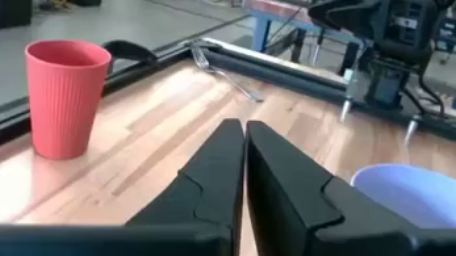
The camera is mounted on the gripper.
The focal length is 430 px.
What's the distance between the gripper's fingertips and the red cup? 35.5 centimeters
